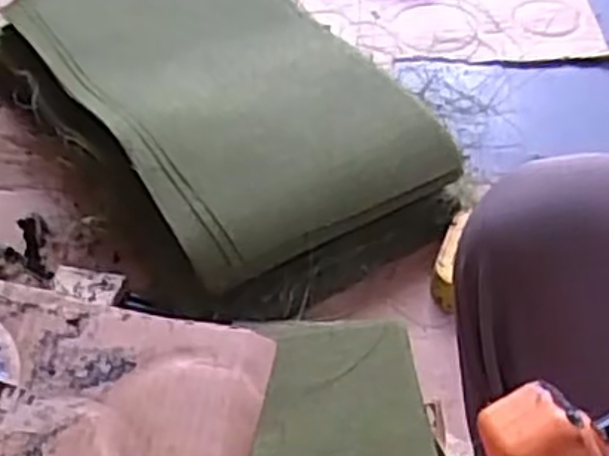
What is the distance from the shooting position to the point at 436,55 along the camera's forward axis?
126.9 cm

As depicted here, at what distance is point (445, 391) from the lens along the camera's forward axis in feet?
2.87

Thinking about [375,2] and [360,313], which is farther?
[375,2]

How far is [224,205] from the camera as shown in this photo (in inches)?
36.74

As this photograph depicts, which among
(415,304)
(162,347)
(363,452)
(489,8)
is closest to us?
(162,347)

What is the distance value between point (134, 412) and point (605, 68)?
3.125ft

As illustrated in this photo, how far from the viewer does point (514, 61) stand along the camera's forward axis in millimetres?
1248

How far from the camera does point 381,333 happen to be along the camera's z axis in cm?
89.1

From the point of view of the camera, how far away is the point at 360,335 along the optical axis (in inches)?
34.87

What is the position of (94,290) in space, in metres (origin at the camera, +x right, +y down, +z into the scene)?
(-0.223, 0.067, 0.953)

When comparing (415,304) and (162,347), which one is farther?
(415,304)

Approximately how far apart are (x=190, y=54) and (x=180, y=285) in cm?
29.3

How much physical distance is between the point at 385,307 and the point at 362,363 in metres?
0.11

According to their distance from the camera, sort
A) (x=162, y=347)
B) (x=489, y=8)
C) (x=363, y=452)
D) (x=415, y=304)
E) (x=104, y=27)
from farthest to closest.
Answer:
(x=489, y=8), (x=104, y=27), (x=415, y=304), (x=363, y=452), (x=162, y=347)

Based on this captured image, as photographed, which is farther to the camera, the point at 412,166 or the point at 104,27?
the point at 104,27

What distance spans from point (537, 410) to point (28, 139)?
3.168ft

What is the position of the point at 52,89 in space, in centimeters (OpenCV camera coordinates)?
(-30.4, -16.6, 110.1)

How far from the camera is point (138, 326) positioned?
52.2 centimetres

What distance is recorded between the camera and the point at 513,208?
0.44m

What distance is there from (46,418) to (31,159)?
2.190 ft

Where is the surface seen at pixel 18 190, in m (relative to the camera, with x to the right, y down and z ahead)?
(-0.343, -0.045, 1.088)

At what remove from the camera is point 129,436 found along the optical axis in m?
0.47

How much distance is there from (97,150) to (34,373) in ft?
1.81
